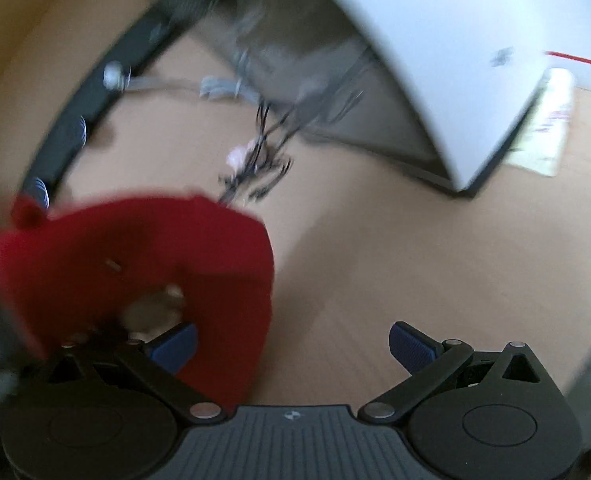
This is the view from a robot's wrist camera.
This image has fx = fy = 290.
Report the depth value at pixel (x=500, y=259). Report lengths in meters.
It's 0.167 m away.
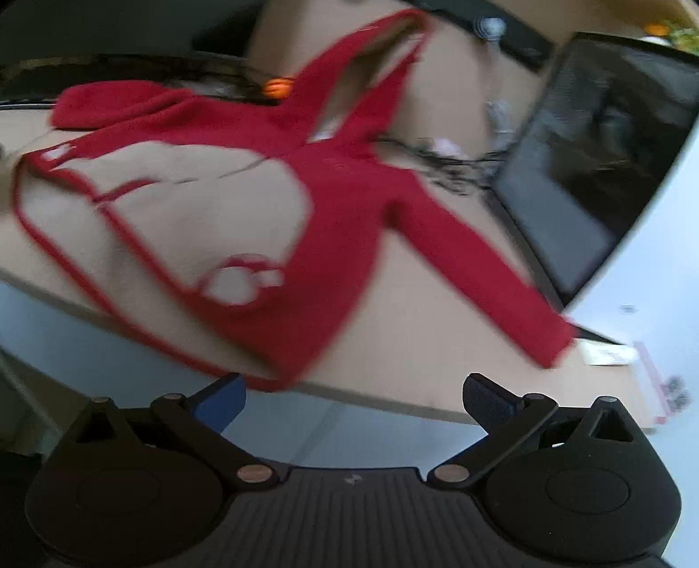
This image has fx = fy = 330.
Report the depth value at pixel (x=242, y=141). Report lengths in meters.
It's 0.402 m away.
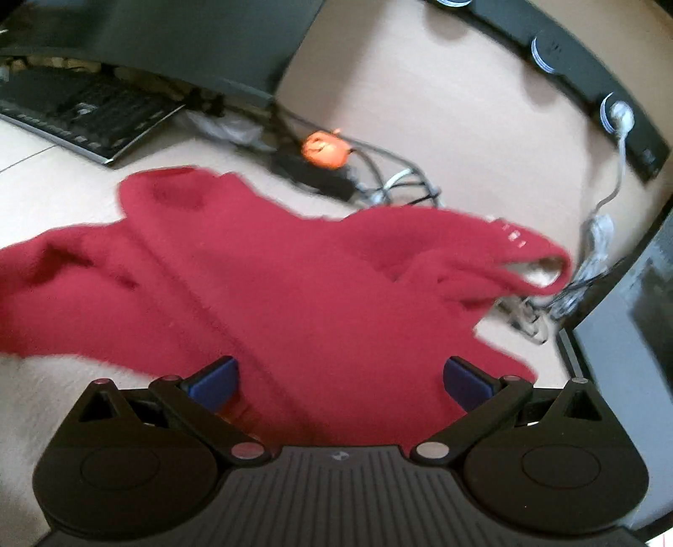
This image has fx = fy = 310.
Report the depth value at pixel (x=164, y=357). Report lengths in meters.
It's 0.137 m away.
